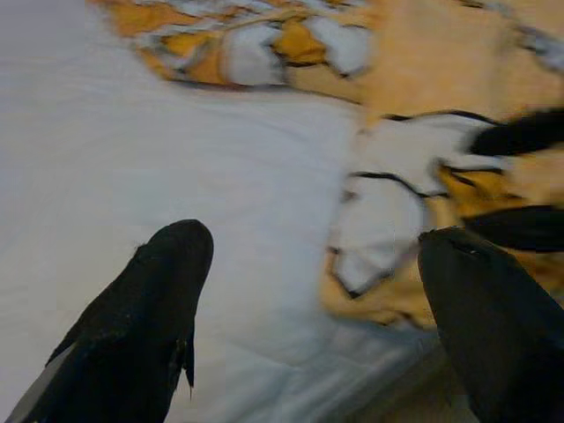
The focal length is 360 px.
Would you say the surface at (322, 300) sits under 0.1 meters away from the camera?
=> nope
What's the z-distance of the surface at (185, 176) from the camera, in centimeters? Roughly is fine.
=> 38 centimeters
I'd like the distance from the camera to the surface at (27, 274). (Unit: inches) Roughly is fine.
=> 12 inches
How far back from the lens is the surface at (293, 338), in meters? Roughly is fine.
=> 0.29 meters
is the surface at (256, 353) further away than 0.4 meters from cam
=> nope
